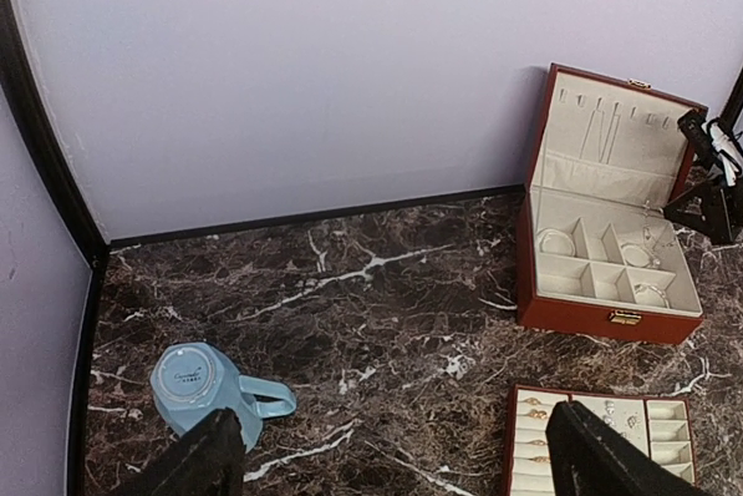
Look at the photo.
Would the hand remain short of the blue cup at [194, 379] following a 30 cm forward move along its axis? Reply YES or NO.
NO
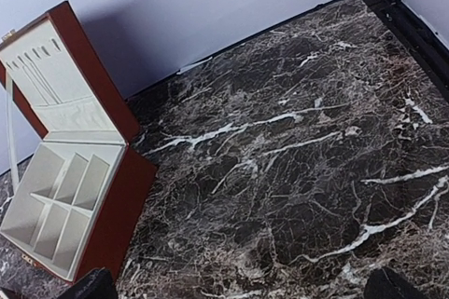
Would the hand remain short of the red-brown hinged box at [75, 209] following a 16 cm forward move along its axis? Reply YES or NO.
YES
